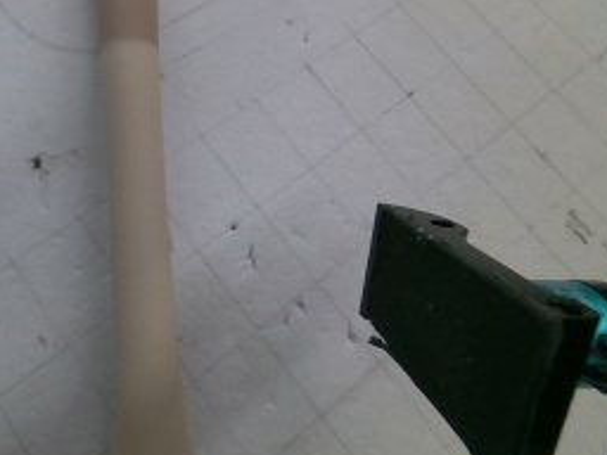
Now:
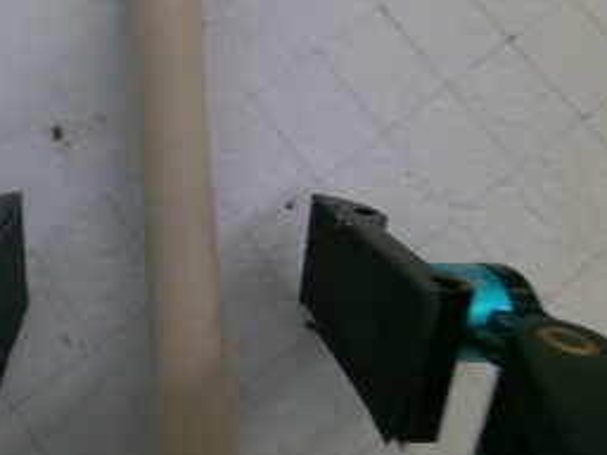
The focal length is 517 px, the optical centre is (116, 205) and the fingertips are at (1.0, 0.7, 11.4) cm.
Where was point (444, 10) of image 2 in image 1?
[357, 70]
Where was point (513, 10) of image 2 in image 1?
[410, 72]
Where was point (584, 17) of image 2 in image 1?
[465, 80]
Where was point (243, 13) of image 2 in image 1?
[194, 67]
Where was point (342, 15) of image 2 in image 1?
[275, 71]
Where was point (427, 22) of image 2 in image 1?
[344, 79]
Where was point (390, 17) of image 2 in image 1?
[314, 74]
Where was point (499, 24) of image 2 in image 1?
[400, 83]
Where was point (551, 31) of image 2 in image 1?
[440, 90]
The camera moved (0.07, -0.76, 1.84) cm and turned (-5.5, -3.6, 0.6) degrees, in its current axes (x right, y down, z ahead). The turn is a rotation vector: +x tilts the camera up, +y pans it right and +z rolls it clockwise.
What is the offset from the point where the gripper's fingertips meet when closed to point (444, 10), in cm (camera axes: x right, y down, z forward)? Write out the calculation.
Match in image 1: (357, 70)
Lens distortion: small
Without the rotation = (357, 70) rotated by (5.5, 3.6, -0.6) degrees = (404, 7)
Parallax in x = 404 − 444 = -40 px
Pixels from centre = 404 − 116 = 288 px
Depth = (focal length × move right − pixels from centre × move ahead) / parallax = (517 × 0.07 − 288 × 1.84) / (-40) = (36.19 − 529.92) / (-40) = -493.73 / (-40) = 12.3 cm
Right of the camera = (x − centre x) × depth / focal length = (444 − 116) × 12.3 / 517 = 7.8 cm
Down from the camera = (y − centre y) × depth / focal length = (10 − 205) × 12.3 / 517 = -4.6 cm
From the fingertips = (right, down, depth) − fingertips = (7.8, -4.6, 12.3) − (1.0, 0.7, 11.4) = (6.8, -5.3, 0.9) cm
Between the fingers? no
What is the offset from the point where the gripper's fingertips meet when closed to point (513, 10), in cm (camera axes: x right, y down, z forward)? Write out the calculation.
Match in image 1: (410, 72)
Lens distortion: small
Without the rotation = (410, 72) rotated by (5.5, 3.6, -0.6) degrees = (463, 7)
Parallax in x = 463 − 513 = -50 px
Pixels from centre = 463 − 116 = 347 px
Depth = (focal length × move right − pixels from centre × move ahead) / parallax = (517 × 0.07 − 347 × 1.84) / (-50) = (36.19 − 638.48) / (-50) = -602.29 / (-50) = 12.0 cm
Right of the camera = (x − centre x) × depth / focal length = (513 − 116) × 12.0 / 517 = 9.2 cm
Down from the camera = (y − centre y) × depth / focal length = (10 − 205) × 12.0 / 517 = -4.5 cm
From the fingertips = (right, down, depth) − fingertips = (9.2, -4.5, 12.0) − (1.0, 0.7, 11.4) = (8.2, -5.2, 0.6) cm
Between the fingers? no
